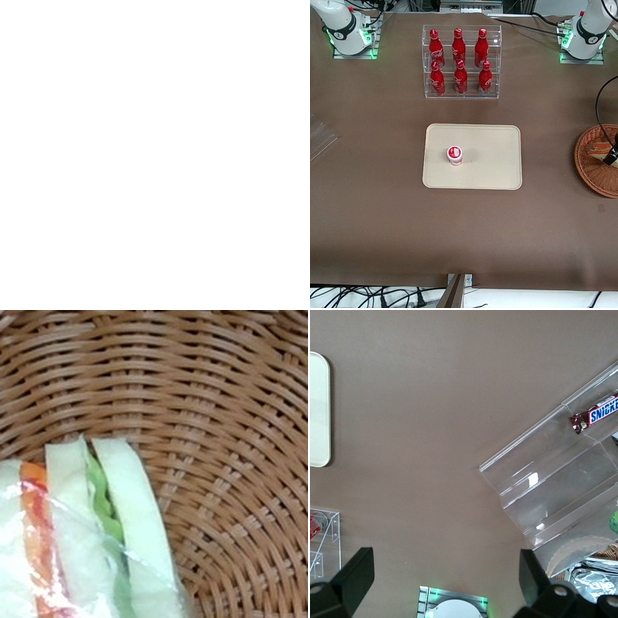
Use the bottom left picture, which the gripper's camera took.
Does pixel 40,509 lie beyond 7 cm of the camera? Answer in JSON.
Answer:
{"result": true}
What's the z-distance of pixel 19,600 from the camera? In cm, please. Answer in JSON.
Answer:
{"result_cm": 14.7}
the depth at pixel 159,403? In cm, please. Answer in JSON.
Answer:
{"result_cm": 21.1}
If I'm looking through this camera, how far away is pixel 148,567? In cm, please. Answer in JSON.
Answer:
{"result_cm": 15.5}
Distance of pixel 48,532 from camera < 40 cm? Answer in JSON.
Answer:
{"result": true}
